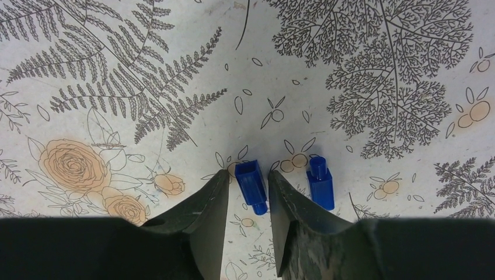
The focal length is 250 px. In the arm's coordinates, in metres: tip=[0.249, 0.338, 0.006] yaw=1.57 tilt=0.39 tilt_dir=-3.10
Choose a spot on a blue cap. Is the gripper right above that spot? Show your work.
Blue cap: at (248, 172)
Where the gripper would land: (248, 173)
Error right in the picture: about 0.000 m
Error up in the picture: about 0.006 m
Picture right, in the arm's axes = (cos(yaw), sin(yaw)) = (cos(1.57), sin(1.57)) = (0.001, 1.000)
Picture up, in the arm's axes = (-sin(yaw), cos(yaw)) = (-1.000, 0.001)
Move = error right * picture right + error up * picture up = 0.000 * (0.001, 1.000) + 0.006 * (-1.000, 0.001) = (-0.006, 0.000) m
New position = tip + move = (0.249, 0.338) + (-0.006, 0.000) = (0.243, 0.338) m
Length of the move = sqrt((-0.006)^2 + 0.000^2) = 0.006 m
Lined up (within 0.02 m)? 0.006 < 0.02, so yes
